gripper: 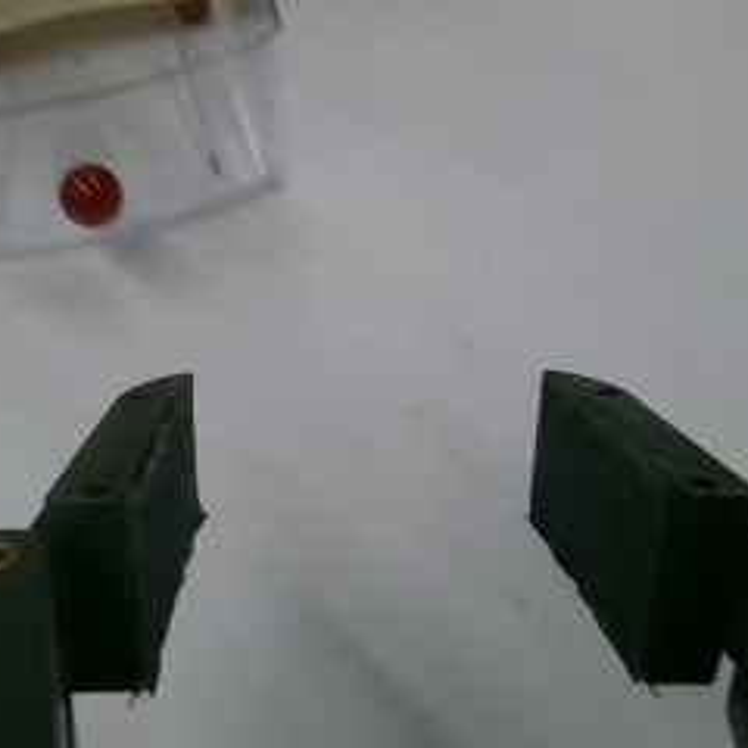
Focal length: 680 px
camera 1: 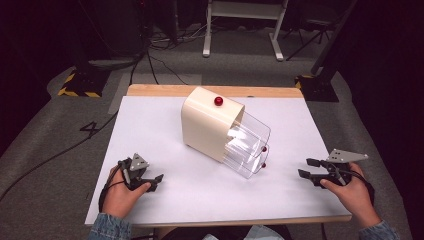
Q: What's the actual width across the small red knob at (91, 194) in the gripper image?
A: About 1.5 centimeters
